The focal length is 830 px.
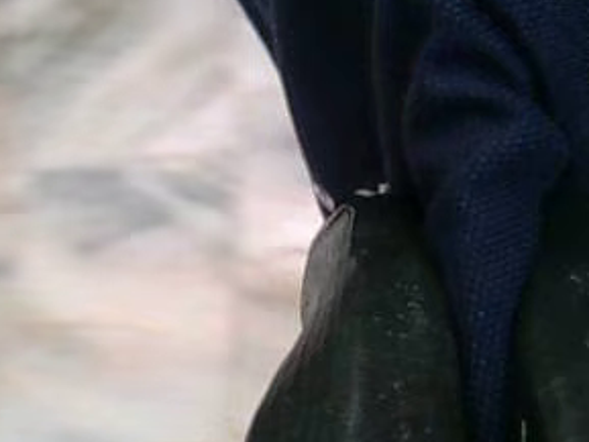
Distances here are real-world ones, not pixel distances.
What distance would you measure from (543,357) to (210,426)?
842 millimetres

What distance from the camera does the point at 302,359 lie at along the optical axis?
64mm

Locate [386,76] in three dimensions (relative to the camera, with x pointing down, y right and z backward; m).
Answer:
(-0.015, 0.009, -0.082)

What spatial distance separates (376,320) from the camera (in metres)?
0.06

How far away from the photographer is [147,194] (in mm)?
1014

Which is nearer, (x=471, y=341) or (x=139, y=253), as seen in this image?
(x=471, y=341)

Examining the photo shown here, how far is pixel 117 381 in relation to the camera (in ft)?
2.99

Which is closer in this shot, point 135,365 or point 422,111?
point 422,111

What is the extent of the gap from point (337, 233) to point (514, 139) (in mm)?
18

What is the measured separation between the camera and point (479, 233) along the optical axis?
0.219 feet

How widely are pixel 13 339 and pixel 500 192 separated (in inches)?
37.67

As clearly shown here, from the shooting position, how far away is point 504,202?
68mm

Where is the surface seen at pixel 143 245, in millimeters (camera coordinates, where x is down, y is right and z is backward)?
(27, -170, -980)

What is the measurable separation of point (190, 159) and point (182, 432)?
1.079ft

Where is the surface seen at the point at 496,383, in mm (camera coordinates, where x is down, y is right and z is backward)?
(12, 16, -63)

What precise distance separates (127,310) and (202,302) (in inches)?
3.34

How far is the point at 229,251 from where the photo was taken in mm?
954

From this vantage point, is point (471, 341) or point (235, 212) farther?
point (235, 212)

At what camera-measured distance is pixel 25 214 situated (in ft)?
3.40

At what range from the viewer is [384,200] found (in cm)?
8.0
